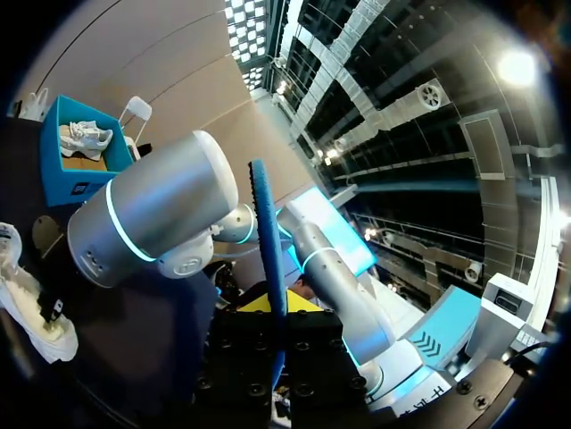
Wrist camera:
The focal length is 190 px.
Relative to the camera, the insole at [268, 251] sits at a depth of 0.08 m.
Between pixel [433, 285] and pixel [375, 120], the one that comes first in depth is pixel [375, 120].
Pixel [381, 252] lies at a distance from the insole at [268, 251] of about 10.18 m.
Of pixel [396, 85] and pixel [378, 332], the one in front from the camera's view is pixel [378, 332].
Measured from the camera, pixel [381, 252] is 8.74 m away.
